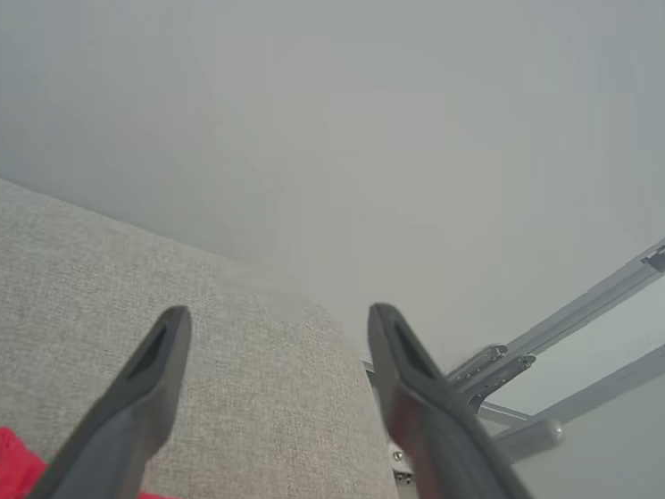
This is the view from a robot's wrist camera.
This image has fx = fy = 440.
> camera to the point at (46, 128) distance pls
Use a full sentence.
The point at (46, 128) has a depth from the camera of 18.5in.
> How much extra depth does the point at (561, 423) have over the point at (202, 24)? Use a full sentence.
How much farther the point at (561, 423) is than the point at (202, 24) from the camera: 10.8in.
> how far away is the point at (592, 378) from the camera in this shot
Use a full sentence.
The image puts the point at (592, 378) at a depth of 27.9in.
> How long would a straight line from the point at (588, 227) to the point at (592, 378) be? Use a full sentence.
The distance separating the point at (588, 227) and the point at (592, 378) is roughly 9.7in.
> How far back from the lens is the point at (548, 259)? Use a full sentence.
The image puts the point at (548, 259) at a depth of 26.0in.
